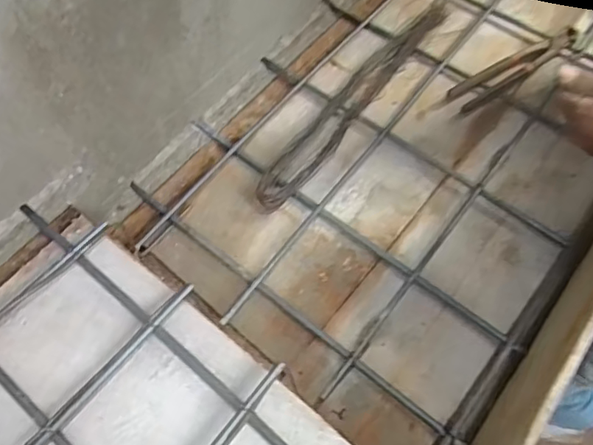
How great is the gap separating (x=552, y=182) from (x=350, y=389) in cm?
38.7

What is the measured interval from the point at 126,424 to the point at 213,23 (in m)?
0.444

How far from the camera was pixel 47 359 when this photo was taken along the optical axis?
524 millimetres

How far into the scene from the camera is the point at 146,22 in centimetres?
55.1

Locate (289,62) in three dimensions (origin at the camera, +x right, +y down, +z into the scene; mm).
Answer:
(-10, -244, 828)

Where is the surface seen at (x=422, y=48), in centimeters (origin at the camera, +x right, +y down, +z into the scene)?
(19.2, -26.5, 82.3)

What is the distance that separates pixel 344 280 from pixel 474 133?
28.7cm

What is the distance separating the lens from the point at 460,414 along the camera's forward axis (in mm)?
567

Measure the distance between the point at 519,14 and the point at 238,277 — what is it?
2.025 feet

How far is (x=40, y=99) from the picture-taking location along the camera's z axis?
50.0 centimetres

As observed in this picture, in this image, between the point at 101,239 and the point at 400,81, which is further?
the point at 400,81

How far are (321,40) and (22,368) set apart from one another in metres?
0.619

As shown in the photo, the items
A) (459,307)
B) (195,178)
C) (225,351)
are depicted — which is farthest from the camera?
(195,178)

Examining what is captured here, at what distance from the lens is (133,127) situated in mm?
627

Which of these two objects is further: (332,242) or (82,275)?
(332,242)

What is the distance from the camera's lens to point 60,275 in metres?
0.560

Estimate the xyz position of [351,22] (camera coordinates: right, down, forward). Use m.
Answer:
(0.090, -0.325, 0.877)

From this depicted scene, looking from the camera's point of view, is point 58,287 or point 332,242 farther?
point 332,242

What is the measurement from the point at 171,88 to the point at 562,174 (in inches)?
20.57

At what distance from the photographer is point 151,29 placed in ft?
1.843

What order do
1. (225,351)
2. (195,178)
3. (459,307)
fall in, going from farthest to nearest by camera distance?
(195,178)
(459,307)
(225,351)

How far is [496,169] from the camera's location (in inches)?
28.21

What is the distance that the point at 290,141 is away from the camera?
0.756 meters
